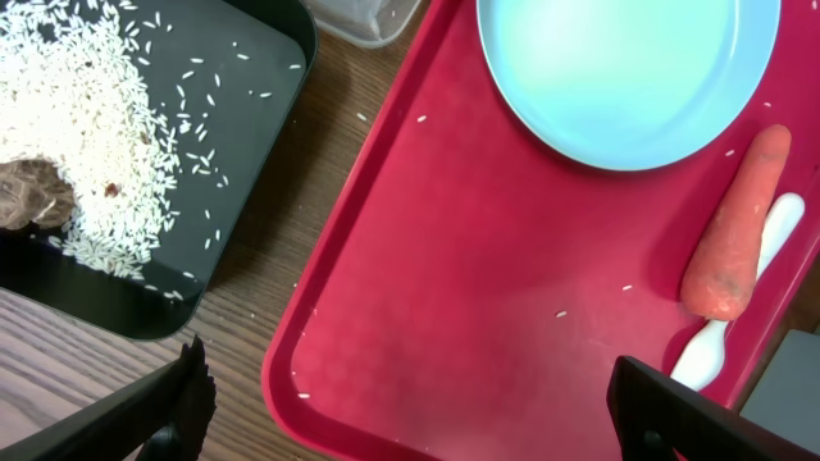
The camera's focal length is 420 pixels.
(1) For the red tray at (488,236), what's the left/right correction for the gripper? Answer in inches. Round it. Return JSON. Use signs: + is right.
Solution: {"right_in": 2}
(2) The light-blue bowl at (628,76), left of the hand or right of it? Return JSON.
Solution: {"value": "right"}
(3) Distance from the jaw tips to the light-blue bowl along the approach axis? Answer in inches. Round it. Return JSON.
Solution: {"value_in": 8}
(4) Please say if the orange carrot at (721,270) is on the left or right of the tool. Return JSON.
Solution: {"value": "right"}
